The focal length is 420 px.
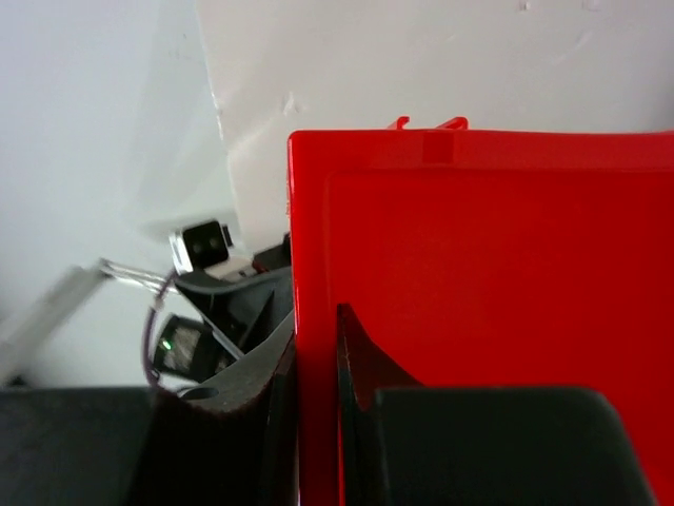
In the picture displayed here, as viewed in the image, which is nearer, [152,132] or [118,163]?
[152,132]

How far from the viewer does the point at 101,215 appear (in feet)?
2.738

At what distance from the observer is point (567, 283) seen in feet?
0.592

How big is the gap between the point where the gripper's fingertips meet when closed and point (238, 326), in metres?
0.163

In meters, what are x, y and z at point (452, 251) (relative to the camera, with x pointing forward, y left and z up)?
(0.174, -0.047, 0.002)

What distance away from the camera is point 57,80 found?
2.167 feet

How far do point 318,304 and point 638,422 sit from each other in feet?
0.511

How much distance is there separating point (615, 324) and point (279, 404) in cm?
17.6

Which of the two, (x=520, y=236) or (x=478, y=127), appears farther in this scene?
(x=478, y=127)

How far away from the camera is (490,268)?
177mm

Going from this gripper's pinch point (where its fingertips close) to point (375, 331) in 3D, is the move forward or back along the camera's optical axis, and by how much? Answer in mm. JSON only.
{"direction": "forward", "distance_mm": 21}

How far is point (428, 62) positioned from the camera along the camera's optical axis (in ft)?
1.584

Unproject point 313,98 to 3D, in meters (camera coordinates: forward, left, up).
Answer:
(0.551, 0.034, 0.209)

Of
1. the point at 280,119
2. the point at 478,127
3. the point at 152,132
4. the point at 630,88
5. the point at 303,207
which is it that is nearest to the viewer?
the point at 303,207

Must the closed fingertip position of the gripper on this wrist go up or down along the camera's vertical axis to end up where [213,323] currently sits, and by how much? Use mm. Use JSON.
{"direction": "down", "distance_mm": 28}

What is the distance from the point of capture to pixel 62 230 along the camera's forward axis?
904mm

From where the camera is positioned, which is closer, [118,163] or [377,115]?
[377,115]

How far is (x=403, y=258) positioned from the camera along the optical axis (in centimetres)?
17.1

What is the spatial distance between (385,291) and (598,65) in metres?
0.422

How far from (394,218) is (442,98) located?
1.292 ft

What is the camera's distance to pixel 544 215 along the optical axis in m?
0.177

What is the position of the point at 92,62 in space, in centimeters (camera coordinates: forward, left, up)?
(62.2, 37.3, 29.2)

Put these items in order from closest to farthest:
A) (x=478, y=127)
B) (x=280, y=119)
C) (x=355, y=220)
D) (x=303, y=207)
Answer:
(x=303, y=207)
(x=355, y=220)
(x=478, y=127)
(x=280, y=119)

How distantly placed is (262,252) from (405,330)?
0.234 metres

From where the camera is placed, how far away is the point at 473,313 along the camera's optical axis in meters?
0.178

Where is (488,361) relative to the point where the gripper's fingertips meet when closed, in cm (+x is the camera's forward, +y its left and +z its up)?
(3.1, -7.0, -2.6)

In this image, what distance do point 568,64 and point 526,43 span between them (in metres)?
0.051
